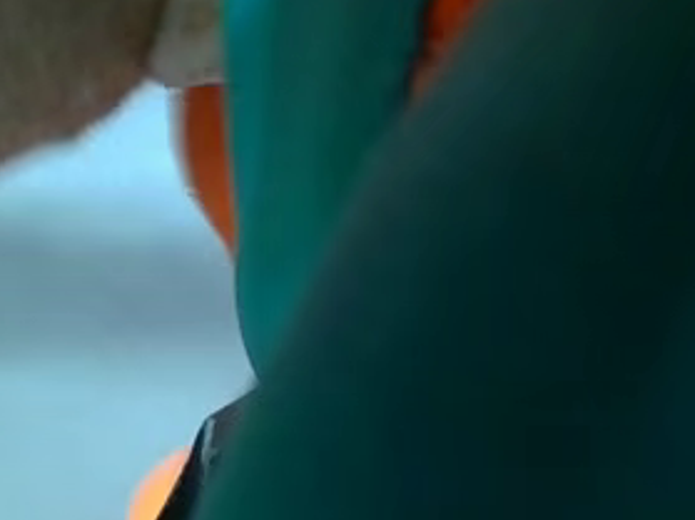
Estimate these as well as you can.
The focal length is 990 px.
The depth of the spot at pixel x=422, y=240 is 61 mm.
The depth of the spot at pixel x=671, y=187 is 56 mm.
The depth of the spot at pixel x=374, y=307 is 62 mm.
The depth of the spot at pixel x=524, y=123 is 58 mm.
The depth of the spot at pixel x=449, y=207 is 60 mm.
